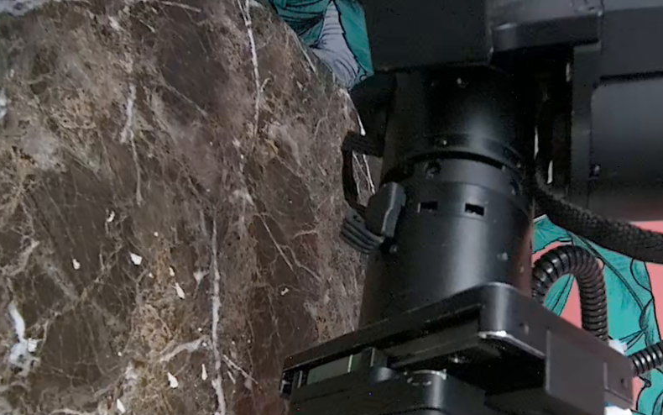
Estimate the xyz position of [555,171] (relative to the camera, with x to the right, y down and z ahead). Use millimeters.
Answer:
(78, -11, 192)

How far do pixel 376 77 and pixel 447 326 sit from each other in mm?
110

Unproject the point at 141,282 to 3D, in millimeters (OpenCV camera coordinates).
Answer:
(-107, 43, 339)

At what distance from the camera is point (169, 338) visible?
336 millimetres

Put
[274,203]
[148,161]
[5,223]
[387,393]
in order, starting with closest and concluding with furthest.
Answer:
1. [387,393]
2. [5,223]
3. [148,161]
4. [274,203]

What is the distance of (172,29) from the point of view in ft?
1.520

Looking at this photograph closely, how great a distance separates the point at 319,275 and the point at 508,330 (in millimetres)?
358

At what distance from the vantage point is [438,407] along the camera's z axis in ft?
0.418

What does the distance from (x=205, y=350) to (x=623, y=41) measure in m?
0.278

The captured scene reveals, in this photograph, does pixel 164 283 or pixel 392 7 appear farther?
pixel 164 283

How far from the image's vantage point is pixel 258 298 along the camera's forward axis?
0.408m

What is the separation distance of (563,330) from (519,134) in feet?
0.259

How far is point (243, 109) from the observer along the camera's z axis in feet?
1.617

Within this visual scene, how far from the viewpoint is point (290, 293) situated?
1.435ft

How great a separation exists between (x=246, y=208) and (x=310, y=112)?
0.541ft

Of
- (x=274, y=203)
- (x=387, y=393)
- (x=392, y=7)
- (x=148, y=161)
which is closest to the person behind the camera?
(x=387, y=393)

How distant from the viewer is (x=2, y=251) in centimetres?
28.8

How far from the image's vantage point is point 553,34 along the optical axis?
0.171 metres

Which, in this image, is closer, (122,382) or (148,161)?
(122,382)

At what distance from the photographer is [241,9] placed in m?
0.552

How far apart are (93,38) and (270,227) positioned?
160 millimetres

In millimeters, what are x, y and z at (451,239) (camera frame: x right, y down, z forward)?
(36, 10, 168)

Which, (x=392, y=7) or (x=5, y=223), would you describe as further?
(x=5, y=223)
